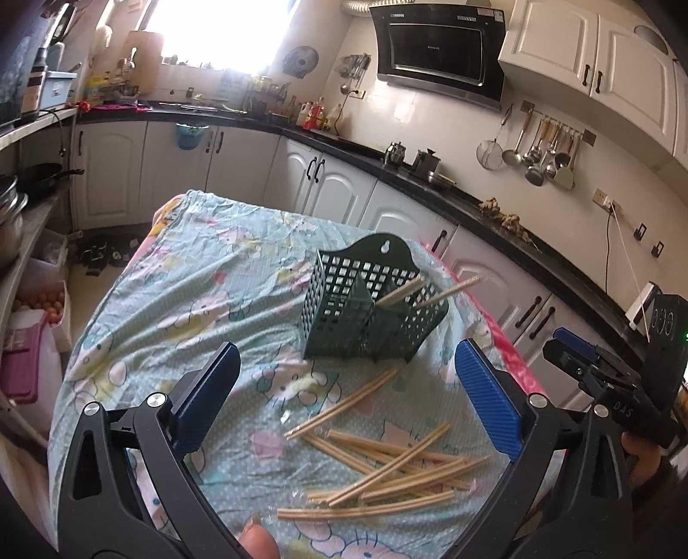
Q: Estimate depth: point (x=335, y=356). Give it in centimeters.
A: 34.8
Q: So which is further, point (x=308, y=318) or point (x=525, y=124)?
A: point (x=525, y=124)
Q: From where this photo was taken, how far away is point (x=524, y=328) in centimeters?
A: 69.2
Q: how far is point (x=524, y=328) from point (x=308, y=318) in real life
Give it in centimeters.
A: 73.1
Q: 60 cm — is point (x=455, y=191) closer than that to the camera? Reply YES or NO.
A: NO.
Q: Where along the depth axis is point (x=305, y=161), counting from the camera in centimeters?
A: 133.6
